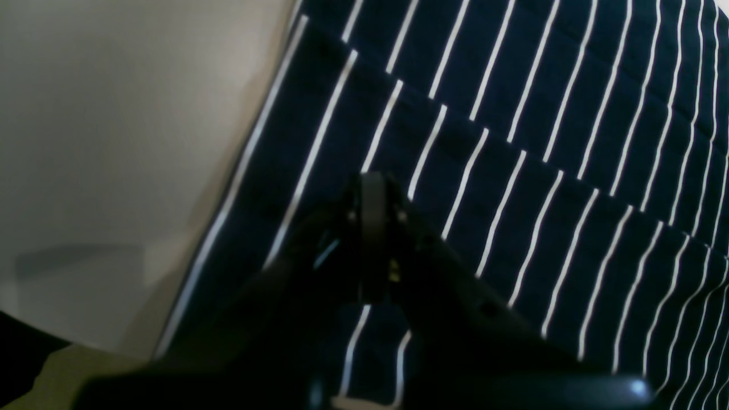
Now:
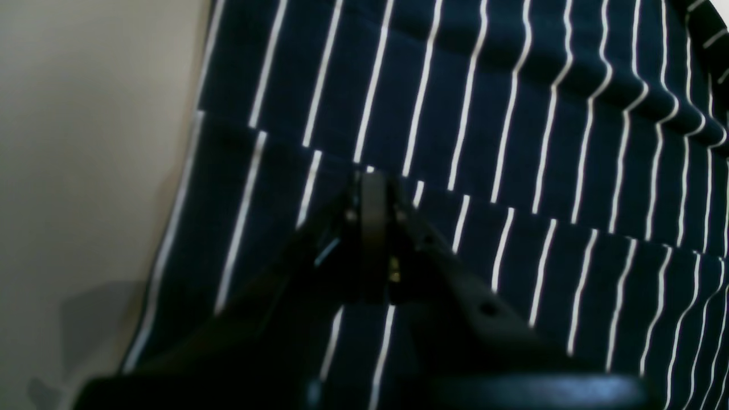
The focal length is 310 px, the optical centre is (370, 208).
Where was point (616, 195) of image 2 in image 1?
[651, 179]
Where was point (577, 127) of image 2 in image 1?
[626, 109]
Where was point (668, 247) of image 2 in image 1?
[687, 235]
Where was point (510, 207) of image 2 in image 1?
[559, 170]
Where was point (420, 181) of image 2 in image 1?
[485, 128]
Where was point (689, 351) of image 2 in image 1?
[689, 337]
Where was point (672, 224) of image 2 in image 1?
[691, 217]
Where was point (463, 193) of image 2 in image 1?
[520, 148]
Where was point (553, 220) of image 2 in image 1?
[596, 189]
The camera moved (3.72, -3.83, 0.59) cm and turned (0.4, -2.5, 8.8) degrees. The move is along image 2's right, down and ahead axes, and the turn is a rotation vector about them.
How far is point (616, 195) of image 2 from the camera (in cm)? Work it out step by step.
Match in image 1: (651, 179)
Lens distortion: small
Without the rotation = (651, 179) rotated by (-0.4, 2.5, -8.8) degrees = (668, 135)
Shift in y = 135 - 195 = -60 px
Pixels from centre = 135 - 208 = -73 px
Depth = (focal length * move down - pixels from centre * move ahead) / shift = (310 * (-3.83) - (-73) * 0.59) / (-60) = (-1187.3 - (-43.07)) / (-60) = -1144.23 / (-60) = 19.1 cm
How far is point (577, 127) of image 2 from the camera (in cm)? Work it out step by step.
Match in image 1: (626, 109)
Lens distortion: small
Without the rotation = (626, 109) rotated by (-0.4, 2.5, -8.8) degrees = (630, 67)
Shift in y = 67 - 127 = -60 px
Pixels from centre = 67 - 208 = -141 px
Depth = (focal length * move down - pixels from centre * move ahead) / shift = (310 * (-3.83) - (-141) * 0.59) / (-60) = (-1187.3 - (-83.19)) / (-60) = -1104.11 / (-60) = 18.4 cm
